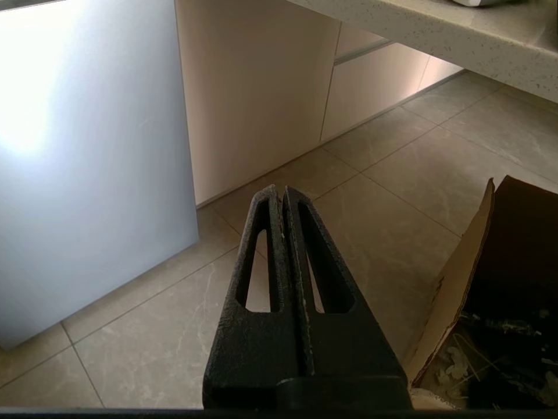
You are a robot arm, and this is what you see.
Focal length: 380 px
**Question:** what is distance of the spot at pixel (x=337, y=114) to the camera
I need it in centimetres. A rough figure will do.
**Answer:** 152 cm.

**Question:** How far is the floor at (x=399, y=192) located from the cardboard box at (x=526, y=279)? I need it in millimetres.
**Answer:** 528 mm.

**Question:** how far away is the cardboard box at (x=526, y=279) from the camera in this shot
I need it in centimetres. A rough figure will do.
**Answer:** 111 cm.

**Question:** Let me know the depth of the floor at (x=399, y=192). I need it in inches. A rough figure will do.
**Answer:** 59 in.

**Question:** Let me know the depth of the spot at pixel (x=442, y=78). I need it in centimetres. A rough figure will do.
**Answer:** 205 cm.

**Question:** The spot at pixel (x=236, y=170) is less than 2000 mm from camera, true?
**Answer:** Yes.

